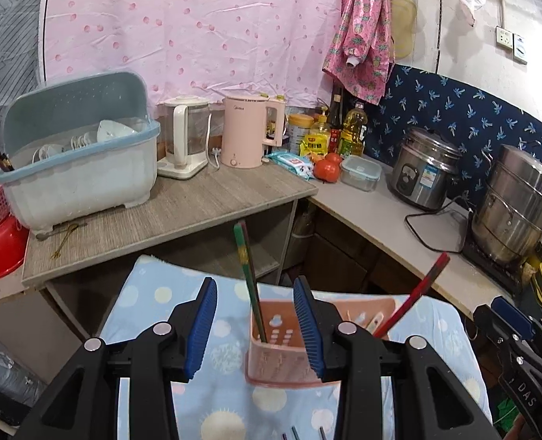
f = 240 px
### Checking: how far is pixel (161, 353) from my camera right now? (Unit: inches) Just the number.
2.5

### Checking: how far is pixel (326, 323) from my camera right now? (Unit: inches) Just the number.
3.3

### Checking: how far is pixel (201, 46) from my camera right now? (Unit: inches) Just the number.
23.9

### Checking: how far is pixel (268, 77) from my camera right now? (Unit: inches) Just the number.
33.4

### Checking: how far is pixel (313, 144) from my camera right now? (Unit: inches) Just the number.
35.3

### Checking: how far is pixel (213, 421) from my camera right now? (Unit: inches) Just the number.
9.4

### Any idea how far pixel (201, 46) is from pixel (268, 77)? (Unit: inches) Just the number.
12.5

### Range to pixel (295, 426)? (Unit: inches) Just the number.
9.7

